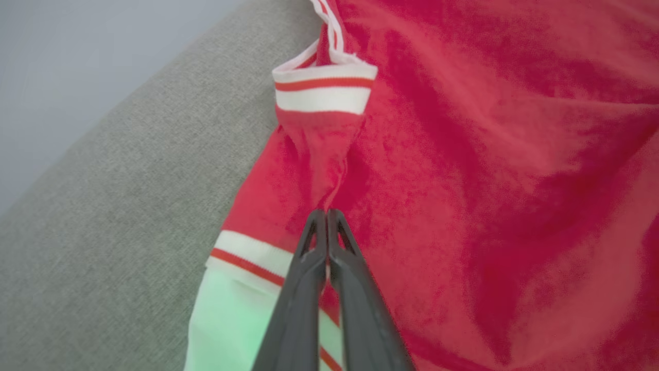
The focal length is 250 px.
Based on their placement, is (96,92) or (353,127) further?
(96,92)

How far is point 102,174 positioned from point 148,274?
80 mm

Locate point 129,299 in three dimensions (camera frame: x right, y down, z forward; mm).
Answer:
(-110, 66, 136)

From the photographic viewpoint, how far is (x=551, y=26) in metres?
0.140

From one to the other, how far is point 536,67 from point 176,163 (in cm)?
22.2

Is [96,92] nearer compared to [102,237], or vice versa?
[102,237]

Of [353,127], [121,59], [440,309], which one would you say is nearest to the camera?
[440,309]

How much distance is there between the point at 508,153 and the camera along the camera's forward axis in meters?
0.121

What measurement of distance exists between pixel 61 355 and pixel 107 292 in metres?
0.042

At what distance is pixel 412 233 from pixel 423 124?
61 millimetres

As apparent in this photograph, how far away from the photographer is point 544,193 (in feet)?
0.376

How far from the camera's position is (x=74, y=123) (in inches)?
9.08

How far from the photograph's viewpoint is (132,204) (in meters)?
0.154

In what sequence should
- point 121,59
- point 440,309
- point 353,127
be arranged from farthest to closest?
1. point 121,59
2. point 353,127
3. point 440,309

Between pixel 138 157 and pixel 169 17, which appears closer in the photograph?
pixel 138 157

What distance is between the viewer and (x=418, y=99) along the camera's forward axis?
0.141 metres

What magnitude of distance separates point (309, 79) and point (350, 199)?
0.067m

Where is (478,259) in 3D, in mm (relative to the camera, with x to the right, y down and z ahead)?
(68, 37, 113)

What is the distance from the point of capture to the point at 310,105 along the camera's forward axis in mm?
133

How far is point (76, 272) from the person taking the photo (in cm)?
14.4

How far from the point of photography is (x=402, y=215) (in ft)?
0.398

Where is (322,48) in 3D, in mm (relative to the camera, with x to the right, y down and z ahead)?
(-3, -84, 161)

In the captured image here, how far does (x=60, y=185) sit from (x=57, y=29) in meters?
0.121
